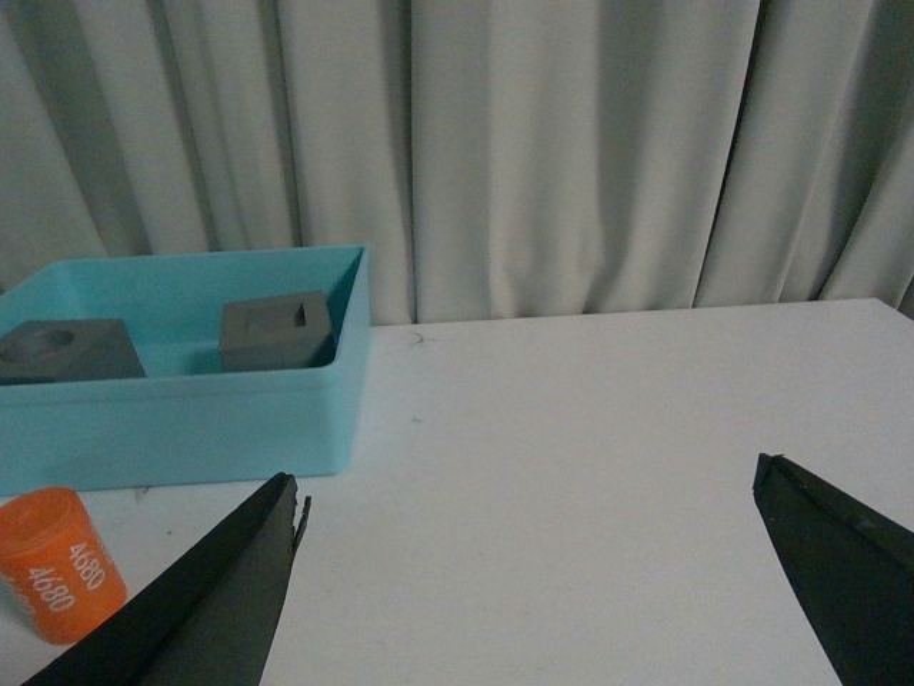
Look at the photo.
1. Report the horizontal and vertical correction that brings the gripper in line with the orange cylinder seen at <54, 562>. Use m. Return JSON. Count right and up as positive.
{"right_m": -0.221, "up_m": -0.176}
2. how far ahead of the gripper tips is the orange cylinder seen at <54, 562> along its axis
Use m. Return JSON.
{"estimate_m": 0.124}
